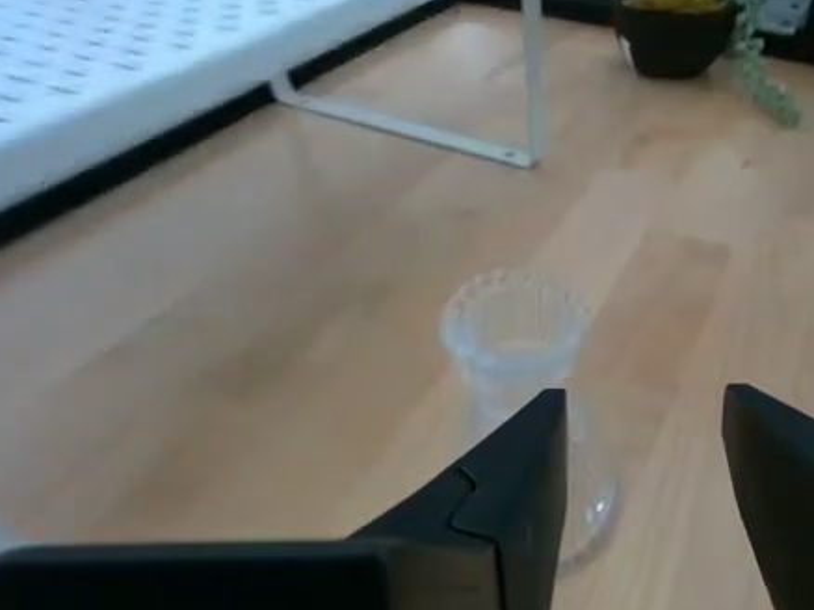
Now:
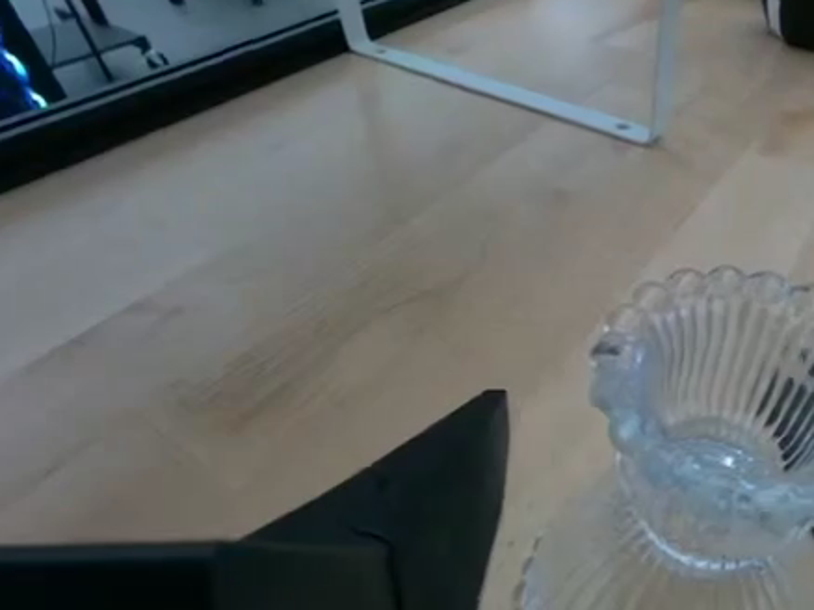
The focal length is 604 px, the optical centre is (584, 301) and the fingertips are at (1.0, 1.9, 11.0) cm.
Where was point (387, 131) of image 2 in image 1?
[318, 171]
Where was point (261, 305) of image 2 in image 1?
[246, 311]
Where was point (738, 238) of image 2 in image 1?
[599, 235]
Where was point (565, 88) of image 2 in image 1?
[463, 124]
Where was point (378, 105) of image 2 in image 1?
[307, 149]
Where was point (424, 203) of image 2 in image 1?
[355, 227]
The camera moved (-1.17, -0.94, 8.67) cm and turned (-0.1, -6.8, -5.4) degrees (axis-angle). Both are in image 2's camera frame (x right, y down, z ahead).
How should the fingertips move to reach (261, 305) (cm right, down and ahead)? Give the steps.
Match in image 1: (246, 311)
Lens distortion: small
Corrected for the turn = (246, 311) rotated by (0.1, 6.8, 5.4) degrees = (335, 283)
Shift in x = 335 - 261 = 74 px
Pixels from centre = 335 - 584 = -249 px
Depth = (focal length * move right - pixels from centre * move ahead) / shift = (604 * (-1.17) - (-249) * 8.67) / 74 = (-706.68 - (-2158.83)) / 74 = 1452.15 / 74 = 19.6 cm
Right of the camera = (x - centre x) * depth / focal length = (261 - 584) * 19.6 / 604 = -10.5 cm
Down from the camera = (y - centre y) * depth / focal length = (305 - 301) * 19.6 / 604 = 0.1 cm
From the fingertips = (right, down, depth) - fingertips = (-10.5, 0.1, 19.6) - (1.0, 1.9, 11.0) = (-11.5, -1.8, 8.6) cm
Is that point where the fingertips would close? no
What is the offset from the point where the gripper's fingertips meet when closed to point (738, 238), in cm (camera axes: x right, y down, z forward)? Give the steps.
Match in image 1: (599, 235)
Lens distortion: small
Corrected for the turn = (599, 235) rotated by (0.1, 6.8, 5.4) degrees = (677, 238)
Shift in x = 677 - 738 = -61 px
Pixels from centre = 677 - 584 = 93 px
Depth = (focal length * move right - pixels from centre * move ahead) / shift = (604 * (-1.17) - 93 * 8.67) / (-61) = (-706.68 - 806.31) / (-61) = -1512.99 / (-61) = 24.8 cm
Right of the camera = (x - centre x) * depth / focal length = (738 - 584) * 24.8 / 604 = 6.3 cm
Down from the camera = (y - centre y) * depth / focal length = (238 - 301) * 24.8 / 604 = -2.6 cm
From the fingertips = (right, down, depth) - fingertips = (6.3, -2.6, 24.8) - (1.0, 1.9, 11.0) = (5.3, -4.5, 13.8) cm
Is that point where the fingertips would close? no
